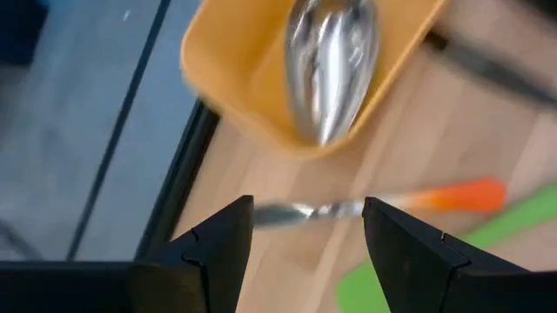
[request] how far up or down should you move the gripper, in its own frame, to line up on the yellow tray at pixel (260,96) (centimeters)? Count up as positive.
[reply] 2.1
[request] What's the horizontal offset of the yellow tray at pixel (260,96) from the tool tip in this view (centimeters)? Count left as positive.
[reply] 3.0
[request] how much do we shift the wrist sideways to center the fingers on the orange-handled steel utensil at pixel (461,196)
Use centimeters. Positive means left.
[reply] -11.8
